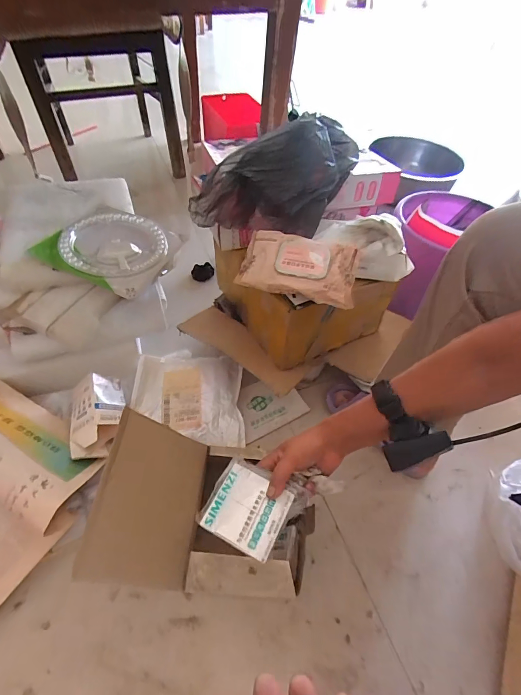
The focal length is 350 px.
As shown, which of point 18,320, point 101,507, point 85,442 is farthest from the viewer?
point 18,320

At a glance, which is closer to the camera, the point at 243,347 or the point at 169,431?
the point at 169,431

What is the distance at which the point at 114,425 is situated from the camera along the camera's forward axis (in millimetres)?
630

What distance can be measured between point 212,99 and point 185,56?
32.7 cm

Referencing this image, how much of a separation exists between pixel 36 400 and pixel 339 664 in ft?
2.32

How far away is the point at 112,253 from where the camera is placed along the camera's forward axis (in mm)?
711

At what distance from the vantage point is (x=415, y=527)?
0.62m

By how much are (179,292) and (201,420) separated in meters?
0.44

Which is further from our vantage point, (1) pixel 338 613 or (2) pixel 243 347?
(2) pixel 243 347

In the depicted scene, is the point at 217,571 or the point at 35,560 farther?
the point at 35,560

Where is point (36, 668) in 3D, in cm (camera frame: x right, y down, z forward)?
(-30.7, 44.0, 47.5)

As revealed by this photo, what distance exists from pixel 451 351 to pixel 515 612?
18.28 inches

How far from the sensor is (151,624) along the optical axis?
0.51 metres

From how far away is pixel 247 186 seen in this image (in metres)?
0.56

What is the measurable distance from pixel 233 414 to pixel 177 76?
1.39 meters

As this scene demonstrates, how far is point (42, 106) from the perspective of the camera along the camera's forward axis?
1.18 m

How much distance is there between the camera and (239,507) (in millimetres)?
428

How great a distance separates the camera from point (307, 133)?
546 millimetres

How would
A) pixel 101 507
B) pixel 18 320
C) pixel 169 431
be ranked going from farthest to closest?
pixel 18 320 → pixel 169 431 → pixel 101 507

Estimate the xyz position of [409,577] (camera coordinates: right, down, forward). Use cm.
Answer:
(24.3, 37.6, 56.6)

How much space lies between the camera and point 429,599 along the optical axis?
0.55m

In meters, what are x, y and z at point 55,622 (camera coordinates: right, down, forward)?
(-0.298, 0.399, 0.504)

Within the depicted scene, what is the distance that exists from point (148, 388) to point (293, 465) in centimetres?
38.6
